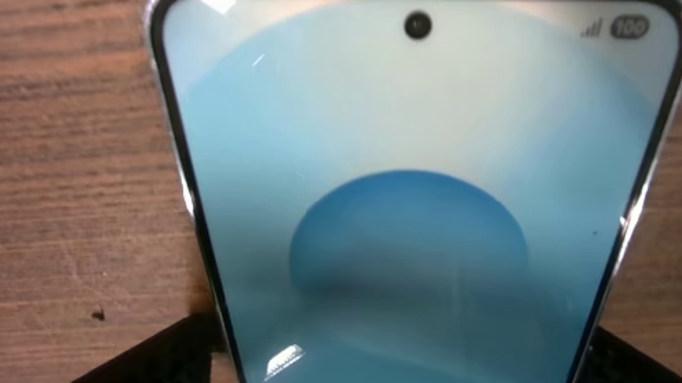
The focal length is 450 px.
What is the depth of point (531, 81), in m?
0.059
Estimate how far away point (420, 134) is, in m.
0.064
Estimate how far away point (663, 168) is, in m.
0.076
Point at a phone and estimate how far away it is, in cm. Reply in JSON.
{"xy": [419, 117], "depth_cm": 6.2}
